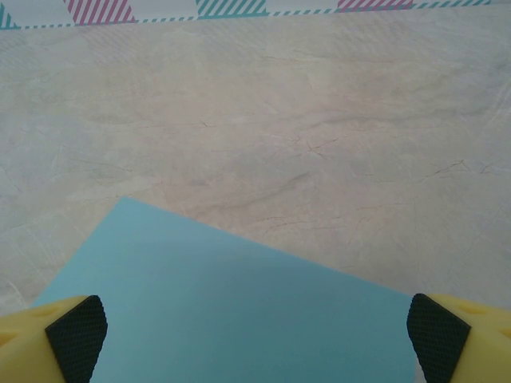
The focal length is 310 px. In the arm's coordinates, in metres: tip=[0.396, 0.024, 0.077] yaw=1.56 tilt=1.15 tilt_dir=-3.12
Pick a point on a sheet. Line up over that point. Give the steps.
Sheet: at (239, 311)
Going straight down, the gripper lands at: (268, 361)
Gap right in the picture ~ -0.013 m
Gap up in the picture ~ 0.023 m
Picture right, in the arm's axes = (cos(yaw), sin(yaw)) = (cos(1.56), sin(1.56)) = (0.011, 1.000)
Picture up, in the arm's axes = (-sin(yaw), cos(yaw)) = (-1.000, 0.011)
Move = gap right * picture right + gap up * picture up = -0.013 * (0.011, 1.000) + 0.023 * (-1.000, 0.011) = (-0.023, -0.013) m
Target = tip + move = (0.396, 0.024) + (-0.023, -0.013) = (0.373, 0.011) m
Length of the move = sqrt((-0.023)**2 + (-0.013)**2) = 0.026 m
Lined up to begin with (within 0.02 m)? 0.026 >= 0.02, so no
